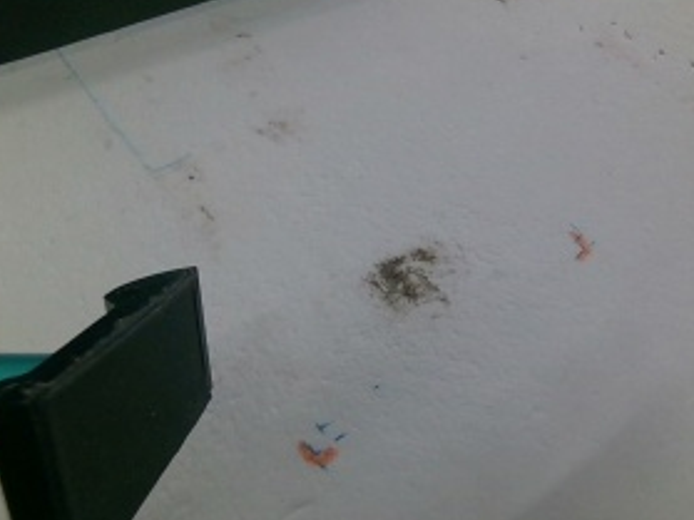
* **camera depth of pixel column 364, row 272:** 157 millimeters
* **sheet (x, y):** column 406, row 277
